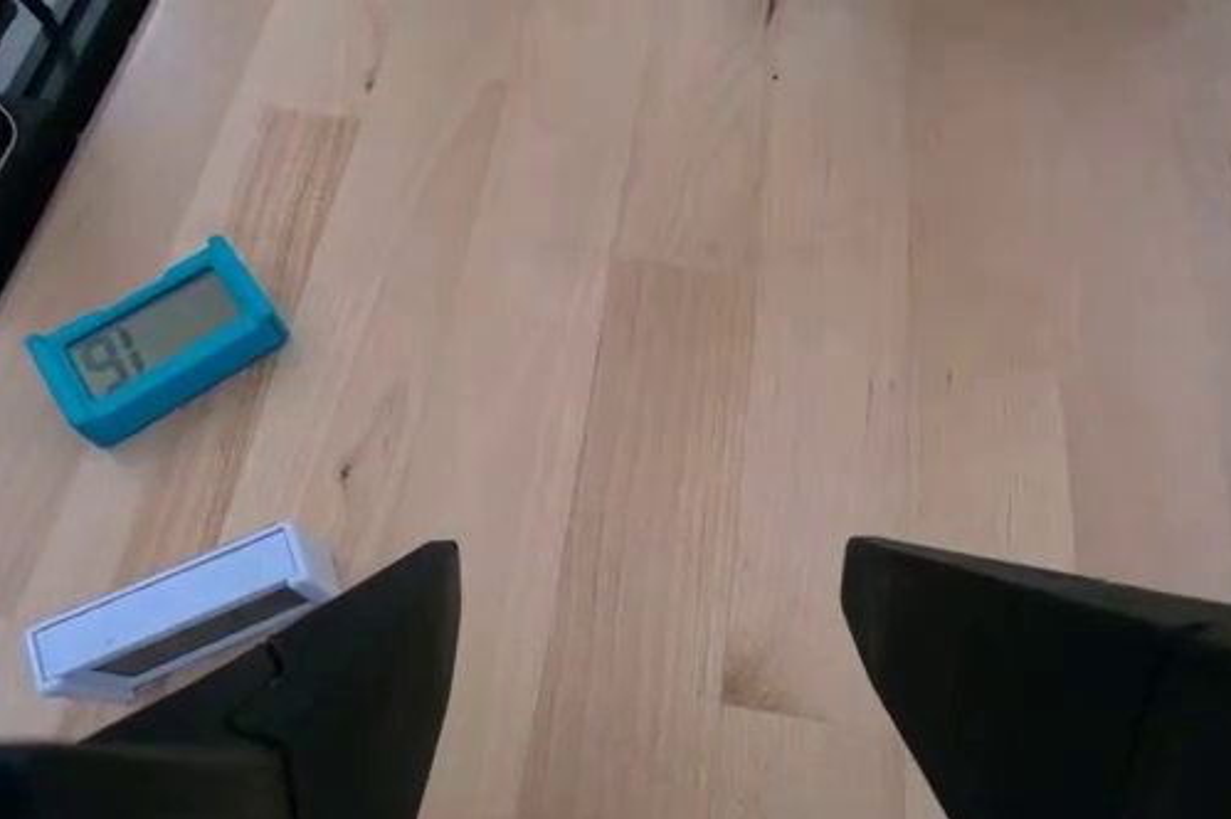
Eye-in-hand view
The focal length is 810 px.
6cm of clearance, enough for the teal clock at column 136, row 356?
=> Yes.
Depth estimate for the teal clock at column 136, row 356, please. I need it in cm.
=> 22.8
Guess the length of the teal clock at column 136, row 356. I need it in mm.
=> 62
